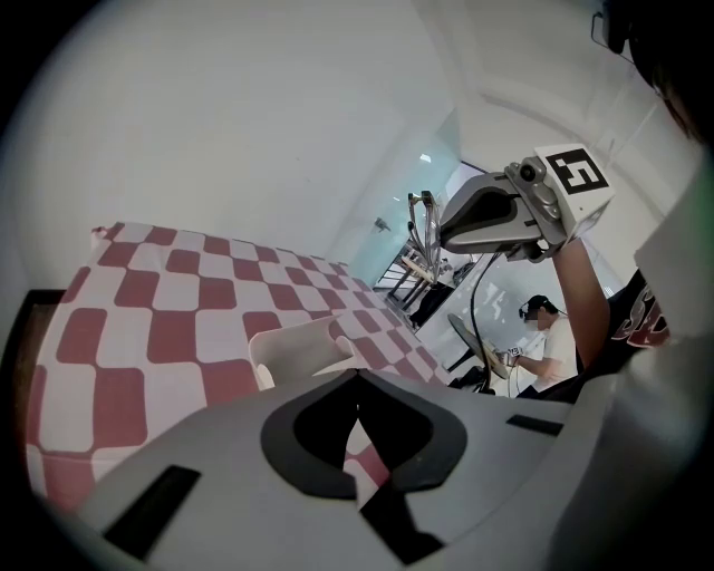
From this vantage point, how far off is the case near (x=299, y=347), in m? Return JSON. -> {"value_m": 0.249}
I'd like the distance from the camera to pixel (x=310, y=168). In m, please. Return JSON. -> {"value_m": 0.896}
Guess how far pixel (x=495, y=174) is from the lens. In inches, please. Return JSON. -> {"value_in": 5.5}
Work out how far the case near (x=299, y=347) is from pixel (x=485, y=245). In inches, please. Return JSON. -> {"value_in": 10.9}
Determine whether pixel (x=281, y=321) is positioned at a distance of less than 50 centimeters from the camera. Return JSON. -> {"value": true}
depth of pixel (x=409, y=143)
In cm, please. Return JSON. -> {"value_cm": 115.2}
